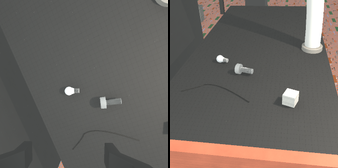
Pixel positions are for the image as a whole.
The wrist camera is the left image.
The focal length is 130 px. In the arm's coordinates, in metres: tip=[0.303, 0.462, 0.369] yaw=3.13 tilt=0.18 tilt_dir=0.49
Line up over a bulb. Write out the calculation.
Bulb: at (71, 90)
Going straight down, the gripper lands at: (88, 99)
Error right in the picture: about -0.054 m
Error up in the picture: about 0.032 m
Picture right, in the arm's axes = (cos(yaw), sin(yaw)) = (cos(3.13), sin(3.13)) = (-1.000, 0.012)
Picture up, in the arm's axes = (-sin(yaw), cos(yaw)) = (-0.012, -1.000)
Move = error right * picture right + error up * picture up = -0.054 * (-1.000, 0.012) + 0.032 * (-0.012, -1.000) = (0.054, -0.033) m
New position = tip + move = (0.303, 0.462) + (0.054, -0.033) = (0.357, 0.429) m
Length of the move = sqrt(0.054^2 + (-0.033)^2) = 0.063 m
Lined up already (within 0.02 m)? 0.063 >= 0.02, so no
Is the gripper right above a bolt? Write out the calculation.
Bolt: at (109, 102)
Going straight down, the gripper lands at: (88, 99)
Error right in the picture: about 0.071 m
Error up in the picture: about -0.001 m
Picture right, in the arm's axes = (cos(yaw), sin(yaw)) = (cos(3.13), sin(3.13)) = (-1.000, 0.012)
Picture up, in the arm's axes = (-sin(yaw), cos(yaw)) = (-0.012, -1.000)
Move = error right * picture right + error up * picture up = 0.071 * (-1.000, 0.012) + (-0.001) * (-0.012, -1.000) = (-0.071, 0.002) m
New position = tip + move = (0.303, 0.462) + (-0.071, 0.002) = (0.232, 0.464) m
Length of the move = sqrt((-0.071)^2 + 0.002^2) = 0.071 m
Lined up (within 0.02 m)? 0.071 >= 0.02, so no
